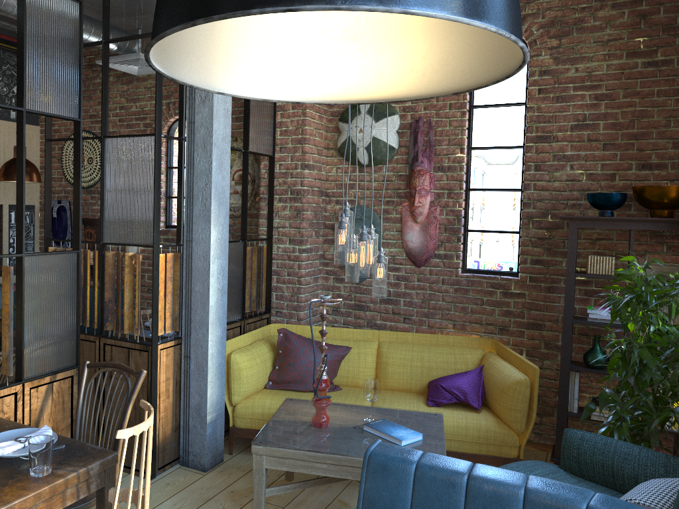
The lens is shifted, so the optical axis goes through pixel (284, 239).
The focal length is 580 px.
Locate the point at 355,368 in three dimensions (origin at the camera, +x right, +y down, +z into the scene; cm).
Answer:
(52, 94, 426)

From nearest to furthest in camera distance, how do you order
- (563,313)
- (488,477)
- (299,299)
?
(488,477) < (563,313) < (299,299)

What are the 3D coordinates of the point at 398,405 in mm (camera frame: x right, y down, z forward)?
(753, 1094, 3839)

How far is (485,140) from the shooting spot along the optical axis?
4370 mm

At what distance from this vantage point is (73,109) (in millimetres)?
2921

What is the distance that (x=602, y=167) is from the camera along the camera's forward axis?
3895mm

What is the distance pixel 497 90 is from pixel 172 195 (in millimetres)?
3135

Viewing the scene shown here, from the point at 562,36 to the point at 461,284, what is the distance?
185 cm

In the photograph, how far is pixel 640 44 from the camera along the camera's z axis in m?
3.77

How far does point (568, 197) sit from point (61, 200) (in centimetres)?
493

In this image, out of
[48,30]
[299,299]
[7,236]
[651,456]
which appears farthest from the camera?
[7,236]

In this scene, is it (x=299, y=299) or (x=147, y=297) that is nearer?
(x=299, y=299)

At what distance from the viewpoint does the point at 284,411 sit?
3350 millimetres

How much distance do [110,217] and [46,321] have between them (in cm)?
98

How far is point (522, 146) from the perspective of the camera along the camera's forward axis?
4211 millimetres

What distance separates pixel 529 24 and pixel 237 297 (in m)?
2.84

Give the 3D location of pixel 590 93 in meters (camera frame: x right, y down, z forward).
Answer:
(2.05, -0.98, 3.92)

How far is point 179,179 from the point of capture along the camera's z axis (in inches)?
146

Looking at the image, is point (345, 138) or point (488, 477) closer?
point (488, 477)

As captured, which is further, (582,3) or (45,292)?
(582,3)

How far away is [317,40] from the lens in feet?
3.54

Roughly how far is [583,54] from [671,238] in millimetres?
1343

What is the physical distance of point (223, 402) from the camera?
3804mm
